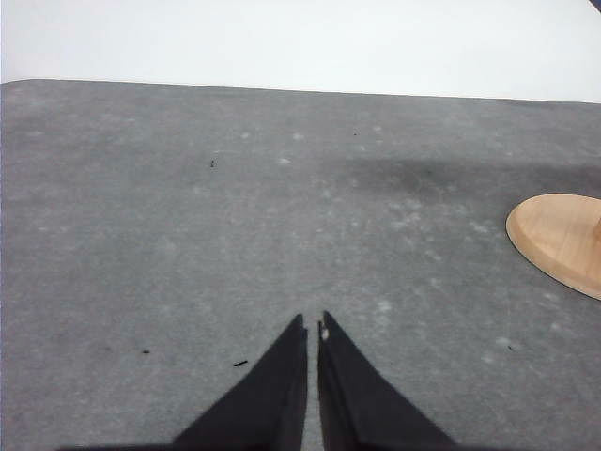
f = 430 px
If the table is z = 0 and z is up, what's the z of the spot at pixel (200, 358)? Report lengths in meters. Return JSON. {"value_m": 0.000}
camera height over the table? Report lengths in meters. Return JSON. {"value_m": 0.205}
